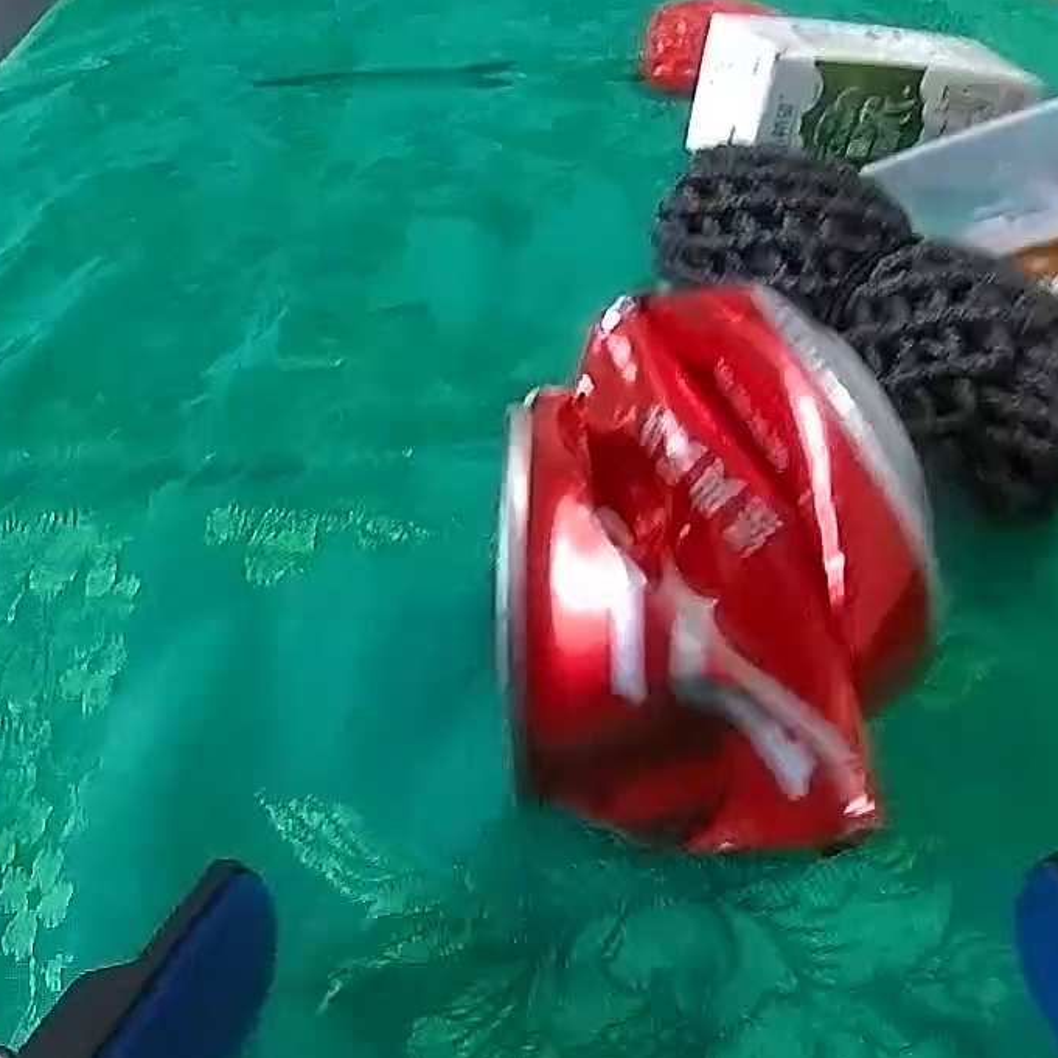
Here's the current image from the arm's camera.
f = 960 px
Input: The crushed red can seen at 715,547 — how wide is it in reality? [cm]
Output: 5.1 cm.
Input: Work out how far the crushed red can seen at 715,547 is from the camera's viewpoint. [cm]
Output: 11.4 cm.
